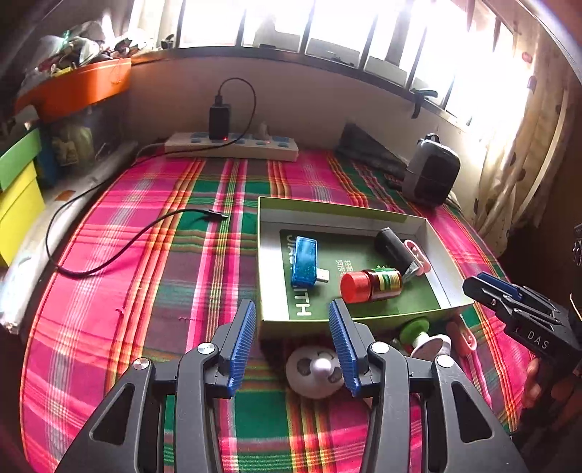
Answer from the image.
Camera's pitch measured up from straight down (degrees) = 48
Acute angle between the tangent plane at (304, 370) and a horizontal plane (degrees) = 29
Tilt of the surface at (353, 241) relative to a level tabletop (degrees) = 2
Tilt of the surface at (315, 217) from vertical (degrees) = 3
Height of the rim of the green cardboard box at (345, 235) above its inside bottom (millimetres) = 34
